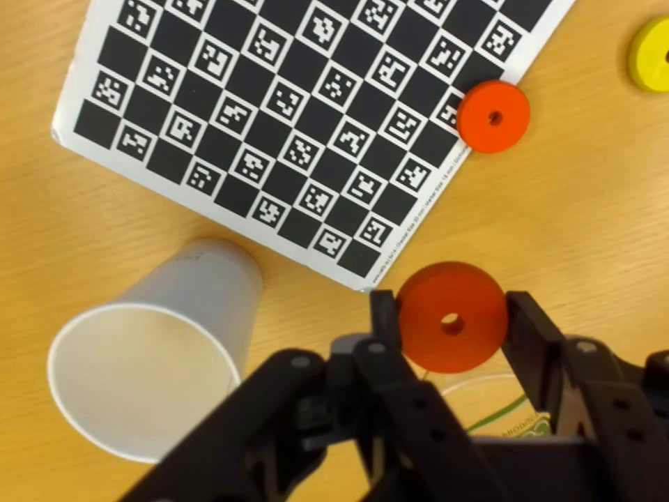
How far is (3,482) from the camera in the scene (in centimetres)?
42.6

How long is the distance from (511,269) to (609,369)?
20.3 cm

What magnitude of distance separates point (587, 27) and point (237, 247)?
0.741 feet

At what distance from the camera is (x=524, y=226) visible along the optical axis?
29.8 centimetres

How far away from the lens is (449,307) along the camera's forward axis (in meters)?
0.161

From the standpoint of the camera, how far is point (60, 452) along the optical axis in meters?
0.407

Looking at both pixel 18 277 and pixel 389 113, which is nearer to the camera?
pixel 389 113

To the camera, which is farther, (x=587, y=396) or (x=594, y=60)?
(x=594, y=60)

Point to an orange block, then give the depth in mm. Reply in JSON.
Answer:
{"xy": [453, 293], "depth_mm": 160}

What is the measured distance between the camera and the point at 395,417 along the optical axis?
0.092 m

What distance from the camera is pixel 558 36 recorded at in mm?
255

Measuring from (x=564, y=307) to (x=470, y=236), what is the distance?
0.262 ft

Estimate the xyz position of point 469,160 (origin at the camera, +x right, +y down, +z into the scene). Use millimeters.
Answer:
(76, -51, 285)

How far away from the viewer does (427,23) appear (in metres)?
0.249

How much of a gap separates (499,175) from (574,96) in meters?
0.055

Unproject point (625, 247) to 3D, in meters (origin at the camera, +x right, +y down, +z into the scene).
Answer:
(0.175, -0.002, 0.299)

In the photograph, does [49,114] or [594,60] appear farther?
[49,114]

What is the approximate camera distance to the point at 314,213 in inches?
11.61
